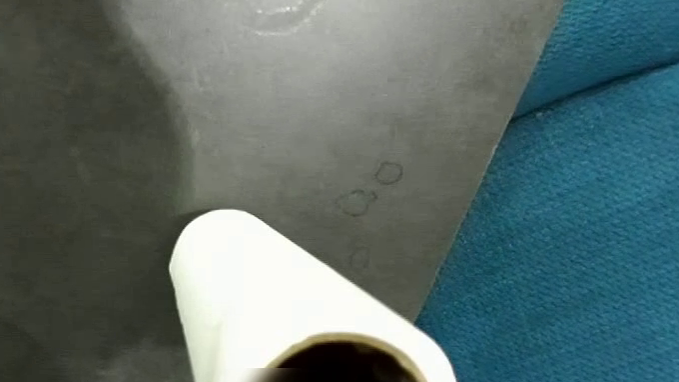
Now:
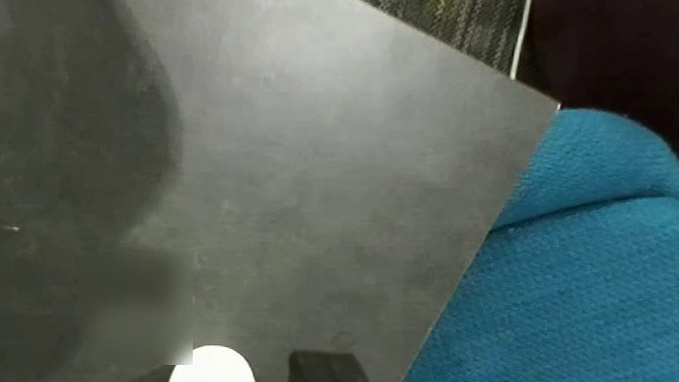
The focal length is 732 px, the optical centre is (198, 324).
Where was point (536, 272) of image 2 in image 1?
[571, 159]
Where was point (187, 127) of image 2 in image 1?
out of view
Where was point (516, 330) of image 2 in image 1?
[553, 227]
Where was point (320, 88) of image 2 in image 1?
out of view
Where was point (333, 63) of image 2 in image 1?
out of view
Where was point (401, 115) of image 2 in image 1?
out of view
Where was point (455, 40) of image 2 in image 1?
out of view
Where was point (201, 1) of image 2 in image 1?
out of view
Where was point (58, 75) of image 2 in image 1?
out of view
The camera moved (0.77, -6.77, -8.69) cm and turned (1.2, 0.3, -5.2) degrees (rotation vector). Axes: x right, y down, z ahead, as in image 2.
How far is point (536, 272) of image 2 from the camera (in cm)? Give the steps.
Match in image 1: (571, 159)
Lens distortion: small
With the camera's turn undone = (571, 159) rotated by (-1.2, -0.3, 5.2) degrees = (577, 209)
Shift in y = 209 - 272 = -63 px
Pixels from centre = 209 - 324 = -115 px
Depth = (focal length × move down - pixels from centre × move ahead) / shift = (732 × (-6.77) - (-115) × (-8.69)) / (-63) = (-4955.64 - 999.35) / (-63) = -5954.99 / (-63) = 94.5 cm
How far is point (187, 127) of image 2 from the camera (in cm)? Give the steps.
Match in image 1: out of view, so can't triangulate
Depth by eye ≈ 40.5 cm
